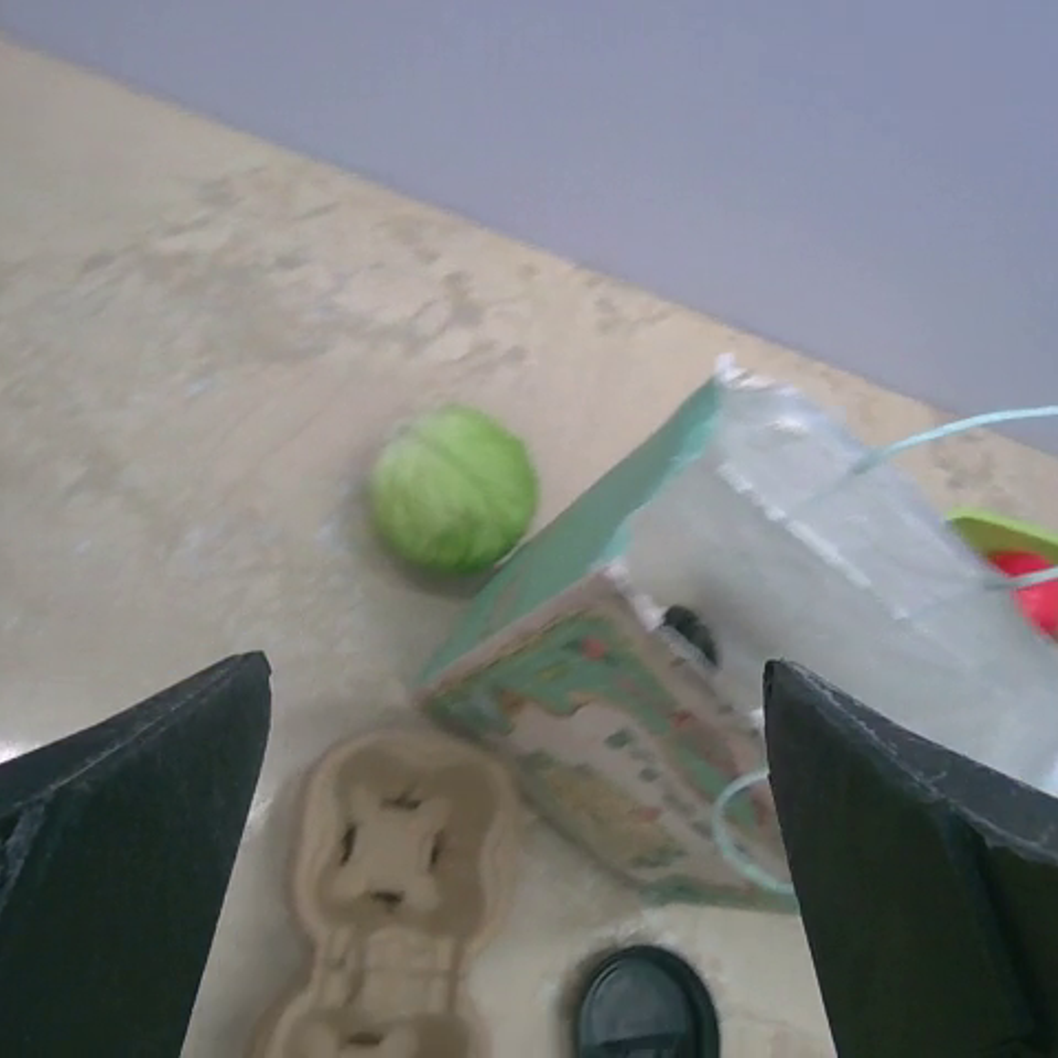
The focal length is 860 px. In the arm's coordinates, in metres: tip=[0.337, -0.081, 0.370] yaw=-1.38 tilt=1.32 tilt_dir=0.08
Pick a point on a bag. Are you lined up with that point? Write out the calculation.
Bag: pixel (787, 594)
Going straight down, the gripper lands at: (258, 860)
Offset right in the picture ≈ 0.209 m
Offset up in the picture ≈ 0.116 m
Picture right, in the arm's axes = (cos(yaw), sin(yaw)) = (cos(-1.38), sin(-1.38)) = (0.190, -0.982)
Picture up, in the arm's axes = (-sin(yaw), cos(yaw)) = (0.982, 0.190)
Move = offset right × picture right + offset up × picture up = 0.209 × (0.190, -0.982) + 0.116 × (0.982, 0.190) = (0.154, -0.183) m
Target = tip + move = (0.337, -0.081) + (0.154, -0.183) = (0.491, -0.264) m
Distance to move = √(0.154² + (-0.183)²) = 0.239 m
Lined up (within 0.02 m)? 0.239 ≥ 0.02, so no
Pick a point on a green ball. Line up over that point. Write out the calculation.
Green ball: pixel (450, 492)
Going straight down, the gripper lands at: (258, 860)
Offset right in the picture ≈ 0.064 m
Offset up in the picture ≈ 0.186 m
Picture right, in the arm's axes = (cos(yaw), sin(yaw)) = (cos(-1.38), sin(-1.38)) = (0.190, -0.982)
Picture up, in the arm's axes = (-sin(yaw), cos(yaw)) = (0.982, 0.190)
Move = offset right × picture right + offset up × picture up = 0.064 × (0.190, -0.982) + 0.186 × (0.982, 0.190) = (0.195, -0.028) m
Target = tip + move = (0.337, -0.081) + (0.195, -0.028) = (0.532, -0.109) m
Distance to move = √(0.195² + (-0.028)²) = 0.197 m
Lined up to begin with (within 0.02 m)? 0.197 ≥ 0.02, so no
